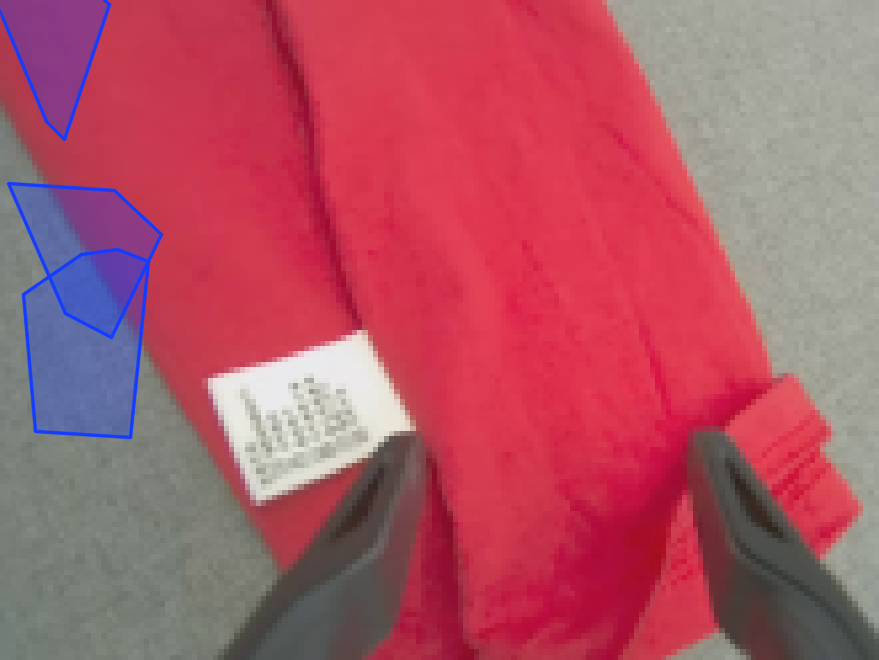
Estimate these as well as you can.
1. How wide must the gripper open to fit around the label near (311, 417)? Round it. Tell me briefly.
3 cm or so.
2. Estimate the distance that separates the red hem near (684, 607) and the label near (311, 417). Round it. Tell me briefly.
About 8 cm.
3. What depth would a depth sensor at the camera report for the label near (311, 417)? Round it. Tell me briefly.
About 13 cm.
